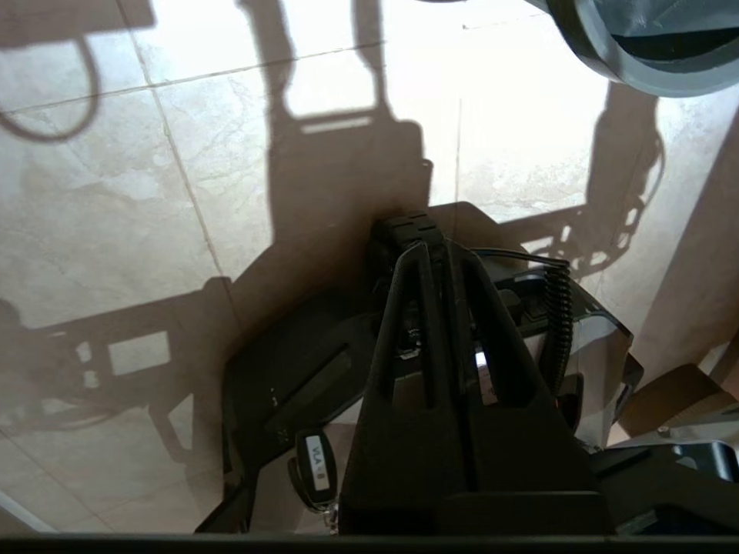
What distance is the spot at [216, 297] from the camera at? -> 61.2 cm
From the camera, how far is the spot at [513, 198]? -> 69.2 cm
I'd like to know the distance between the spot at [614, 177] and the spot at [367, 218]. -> 40.1 cm
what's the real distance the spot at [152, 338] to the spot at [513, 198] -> 50.4 cm
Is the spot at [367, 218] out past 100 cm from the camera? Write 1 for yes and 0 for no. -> 0
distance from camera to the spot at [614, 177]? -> 74.2 cm
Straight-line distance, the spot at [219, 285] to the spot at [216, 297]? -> 1.8 cm
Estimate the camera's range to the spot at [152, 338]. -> 61.3 cm
